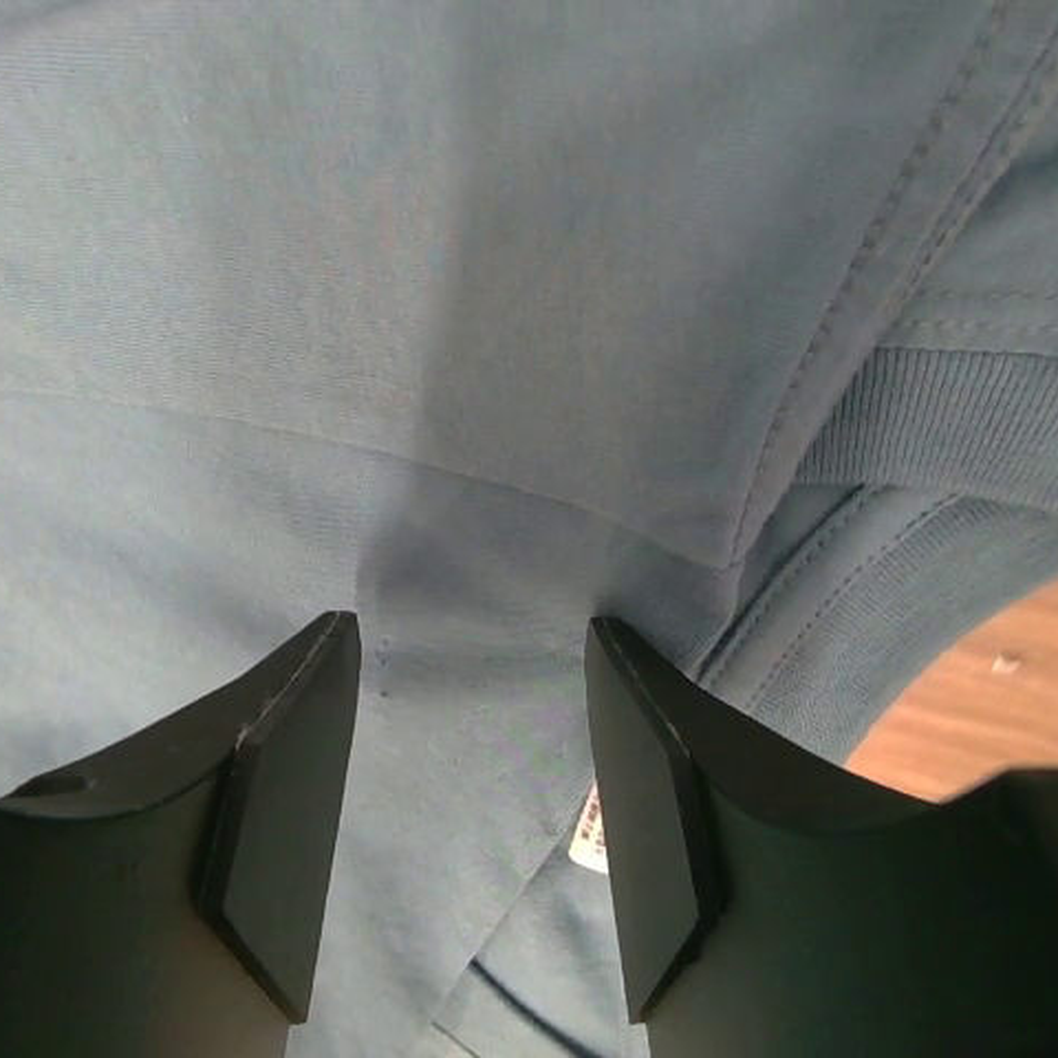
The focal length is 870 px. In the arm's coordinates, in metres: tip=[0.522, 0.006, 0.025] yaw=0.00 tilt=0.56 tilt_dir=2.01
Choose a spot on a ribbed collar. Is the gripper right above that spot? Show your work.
Ribbed collar: pixel (1010, 430)
Going straight down, the gripper lands at: (478, 613)
Offset right in the picture ≈ 0.077 m
Offset up in the picture ≈ 0.041 m
Picture right, in the arm's axes = (cos(yaw), sin(yaw)) = (cos(0.00), sin(0.00)) = (1.000, 0.000)
Picture up, in the arm's axes = (-sin(yaw), cos(yaw)) = (0.000, 1.000)
Move = offset right × picture right + offset up × picture up = 0.077 × (1.000, 0.000) + 0.041 × (0.000, 1.000) = (0.077, 0.041) m
New position = tip + move = (0.522, 0.006) + (0.077, 0.041) = (0.599, 0.047) m
Distance to move = √(0.077² + 0.041²) = 0.087 m
Lined up (within 0.02 m)? 0.087 ≥ 0.02, so no
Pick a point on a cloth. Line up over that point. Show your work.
Cloth: pixel (439, 331)
Going straight down, the gripper lands at: (478, 613)
Offset right in the picture ≈ -0.007 m
Offset up in the picture ≈ 0.049 m
Picture right, in the arm's axes = (cos(yaw), sin(yaw)) = (cos(0.00), sin(0.00)) = (1.000, 0.000)
Picture up, in the arm's axes = (-sin(yaw), cos(yaw)) = (0.000, 1.000)
Move = offset right × picture right + offset up × picture up = -0.007 × (1.000, 0.000) + 0.049 × (0.000, 1.000) = (-0.007, 0.049) m
New position = tip + move = (0.522, 0.006) + (-0.007, 0.049) = (0.515, 0.055) m
Distance to move = √((-0.007)² + 0.049²) = 0.049 m
Lined up already (within 0.02 m)? 0.049 ≥ 0.02, so no
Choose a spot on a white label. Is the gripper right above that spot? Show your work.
White label: pixel (585, 827)
Going straight down, the gripper lands at: (478, 613)
Offset right in the picture ≈ 0.021 m
Offset up in the picture ≈ -0.047 m
Picture right, in the arm's axes = (cos(yaw), sin(yaw)) = (cos(0.00), sin(0.00)) = (1.000, 0.000)
Picture up, in the arm's axes = (-sin(yaw), cos(yaw)) = (0.000, 1.000)
Move = offset right × picture right + offset up × picture up = 0.021 × (1.000, 0.000) + (-0.047) × (0.000, 1.000) = (0.021, -0.047) m
New position = tip + move = (0.522, 0.006) + (0.021, -0.047) = (0.543, -0.041) m
Distance to move = √(0.021² + (-0.047)²) = 0.051 m
Lined up (within 0.02 m)? 0.051 ≥ 0.02, so no
